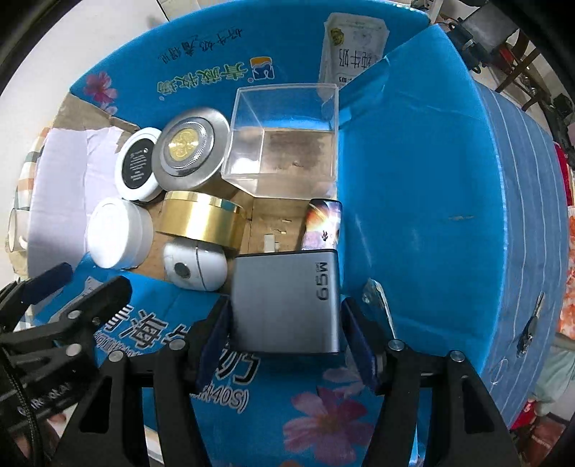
<question>How far is the spot at x=442, y=176 from where the picture was taken? No need to be exact.</question>
<answer>81 mm</answer>
<question>Not the pixel distance, the real one: how far is the spot at x=275, y=152 from the spot at x=442, y=176? No need to be exact.</question>
<answer>130 mm</answer>
<question>Compute the depth of the spot at x=275, y=152 in camera coordinates. No need to be exact.</question>
<answer>172 mm</answer>
